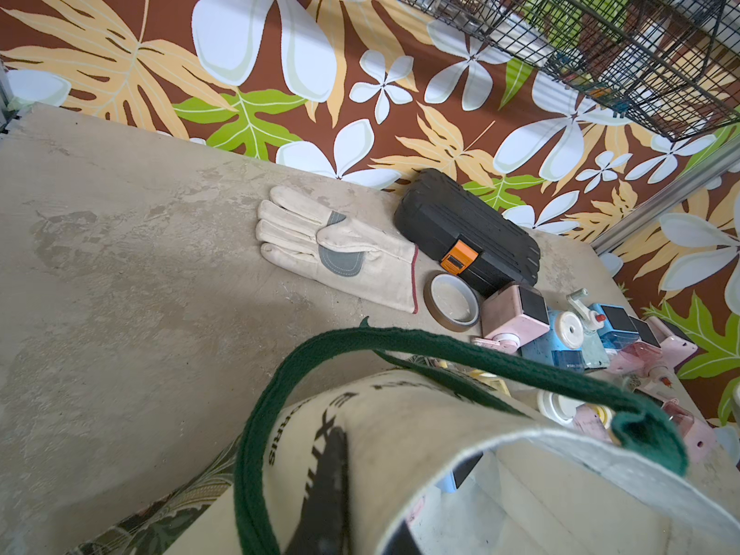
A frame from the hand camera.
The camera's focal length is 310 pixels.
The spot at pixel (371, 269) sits 45 centimeters from the camera.
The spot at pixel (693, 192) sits 71 centimeters from the camera.
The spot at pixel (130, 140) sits 40 centimeters from the camera.
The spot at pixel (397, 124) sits 50 centimeters from the camera.
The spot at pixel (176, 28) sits 35 centimeters from the camera.
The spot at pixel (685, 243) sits 72 centimeters from the camera.
